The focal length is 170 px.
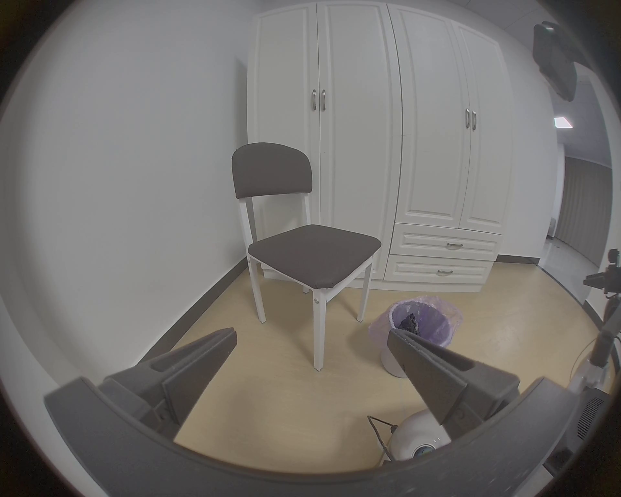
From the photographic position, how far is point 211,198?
34.08 inches

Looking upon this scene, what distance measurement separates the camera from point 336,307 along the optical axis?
0.890 meters

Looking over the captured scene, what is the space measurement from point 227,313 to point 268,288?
1.003 ft

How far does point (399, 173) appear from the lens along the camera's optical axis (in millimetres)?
723

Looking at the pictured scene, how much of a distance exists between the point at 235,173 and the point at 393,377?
0.941 metres

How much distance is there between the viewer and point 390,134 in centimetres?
65.5

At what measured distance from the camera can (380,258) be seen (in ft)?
3.032

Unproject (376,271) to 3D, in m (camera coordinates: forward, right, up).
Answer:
(0.964, 0.403, -0.137)

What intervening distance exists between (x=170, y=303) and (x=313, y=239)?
0.722 meters

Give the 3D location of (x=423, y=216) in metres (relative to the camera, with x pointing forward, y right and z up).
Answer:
(0.777, 0.604, 0.171)

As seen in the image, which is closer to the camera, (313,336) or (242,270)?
(313,336)

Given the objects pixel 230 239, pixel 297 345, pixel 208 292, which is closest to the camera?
pixel 297 345

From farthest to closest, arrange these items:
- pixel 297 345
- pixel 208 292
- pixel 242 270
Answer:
1. pixel 242 270
2. pixel 208 292
3. pixel 297 345

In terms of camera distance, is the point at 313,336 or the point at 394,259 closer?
the point at 313,336

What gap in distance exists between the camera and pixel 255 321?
80.0cm

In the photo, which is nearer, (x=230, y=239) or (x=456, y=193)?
(x=456, y=193)

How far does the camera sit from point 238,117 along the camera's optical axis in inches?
37.53

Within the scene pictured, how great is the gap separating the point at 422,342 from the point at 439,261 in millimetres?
1068

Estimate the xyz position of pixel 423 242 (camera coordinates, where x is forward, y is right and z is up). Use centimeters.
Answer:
(82.6, 63.5, 3.9)

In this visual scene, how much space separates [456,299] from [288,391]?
43.69 inches

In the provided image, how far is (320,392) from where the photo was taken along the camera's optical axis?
1.571ft

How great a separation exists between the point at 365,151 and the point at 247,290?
1049 millimetres

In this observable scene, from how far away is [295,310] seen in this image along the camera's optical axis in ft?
2.875
